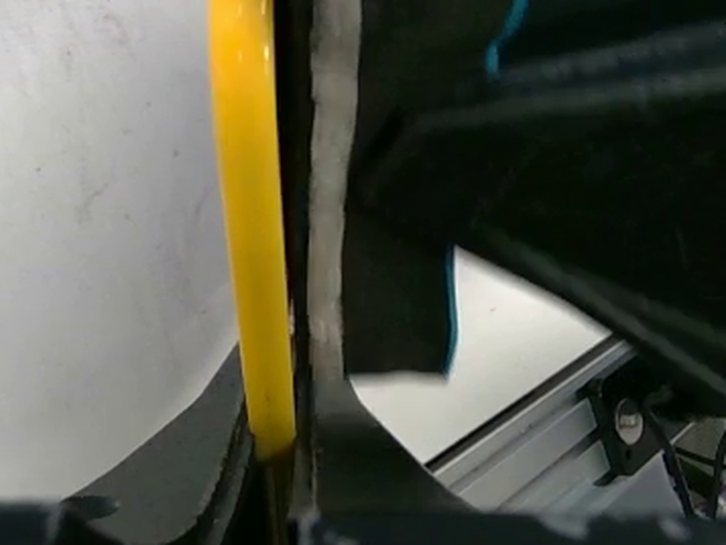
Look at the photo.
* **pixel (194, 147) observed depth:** 37 cm
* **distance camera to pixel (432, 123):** 8 cm
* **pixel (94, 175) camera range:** 34 cm
